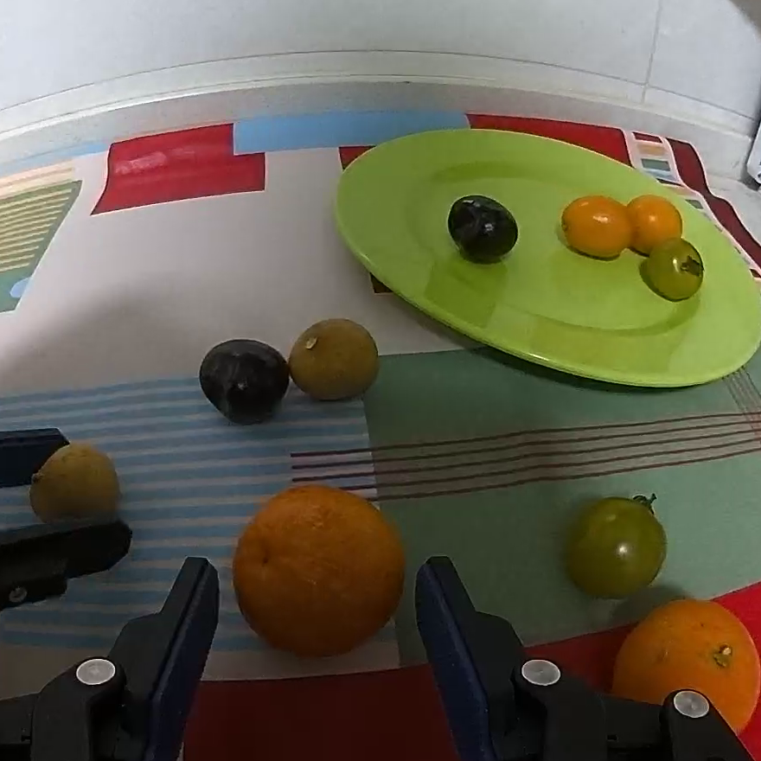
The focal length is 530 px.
The orange seen at column 320, row 559: how wide? In mm, please.
=> Probably around 38 millimetres.
Which one is closer to the lens, the dark plum seen at column 244, row 376 or the orange seen at column 320, row 559, in this image?
=> That would be the orange.
What's the depth of the green plate seen at column 551, row 306 in this frame? In mm, please.
=> About 204 millimetres.
Quick one: is the dark plum seen at column 244, row 376 under 60 millimetres wide?
=> Yes.
